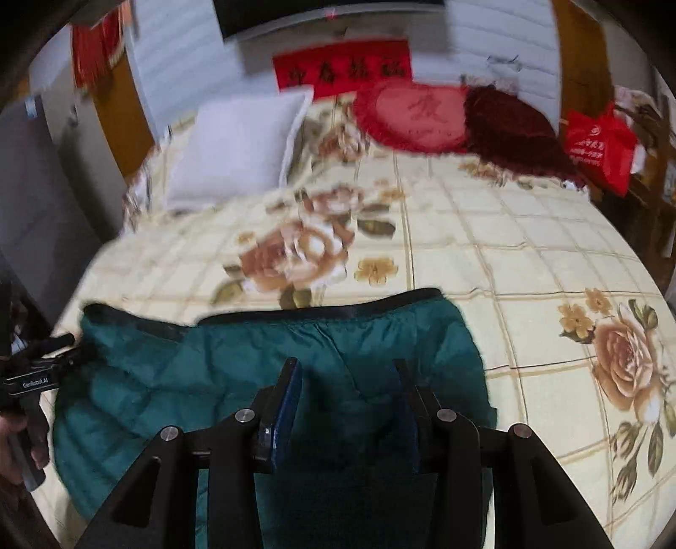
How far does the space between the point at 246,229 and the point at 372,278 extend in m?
0.288

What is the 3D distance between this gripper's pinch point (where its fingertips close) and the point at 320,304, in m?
0.189

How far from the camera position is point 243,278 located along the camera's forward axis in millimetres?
374

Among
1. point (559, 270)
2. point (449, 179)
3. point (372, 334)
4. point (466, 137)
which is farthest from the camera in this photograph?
point (466, 137)

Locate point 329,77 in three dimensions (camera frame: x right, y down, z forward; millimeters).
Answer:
(-39, -808, 692)

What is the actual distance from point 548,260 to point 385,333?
0.305 m

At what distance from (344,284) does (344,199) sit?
237 millimetres

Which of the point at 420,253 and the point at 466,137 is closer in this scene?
the point at 420,253

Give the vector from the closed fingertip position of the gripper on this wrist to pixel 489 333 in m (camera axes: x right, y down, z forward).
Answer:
(0.156, -0.001, 0.112)

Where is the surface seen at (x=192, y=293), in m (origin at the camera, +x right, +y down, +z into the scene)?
(-0.239, -0.010, 0.375)

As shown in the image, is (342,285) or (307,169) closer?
(342,285)

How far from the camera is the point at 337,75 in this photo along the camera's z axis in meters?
0.685

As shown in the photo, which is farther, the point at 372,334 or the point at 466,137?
the point at 466,137

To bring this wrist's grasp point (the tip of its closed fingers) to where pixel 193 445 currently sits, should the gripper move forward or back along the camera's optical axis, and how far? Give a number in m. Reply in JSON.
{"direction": "back", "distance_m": 0.068}

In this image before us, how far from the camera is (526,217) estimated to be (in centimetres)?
36.9

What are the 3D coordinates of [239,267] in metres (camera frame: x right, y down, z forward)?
(-0.160, -0.052, 0.394)

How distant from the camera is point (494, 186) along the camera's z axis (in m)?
0.458

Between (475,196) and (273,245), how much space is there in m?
0.391

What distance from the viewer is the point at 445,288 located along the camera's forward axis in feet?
0.964

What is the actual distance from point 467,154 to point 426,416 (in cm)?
86.2

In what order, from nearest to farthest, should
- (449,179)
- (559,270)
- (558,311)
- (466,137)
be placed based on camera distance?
(558,311), (559,270), (449,179), (466,137)

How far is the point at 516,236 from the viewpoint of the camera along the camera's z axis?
0.336 m

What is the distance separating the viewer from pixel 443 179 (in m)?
0.502

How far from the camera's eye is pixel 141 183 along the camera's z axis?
0.692 m

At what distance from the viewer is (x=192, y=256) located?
0.452m

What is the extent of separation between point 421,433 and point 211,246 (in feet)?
1.645

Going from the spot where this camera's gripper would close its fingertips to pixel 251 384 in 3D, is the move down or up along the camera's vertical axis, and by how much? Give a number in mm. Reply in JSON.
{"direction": "down", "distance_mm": 24}
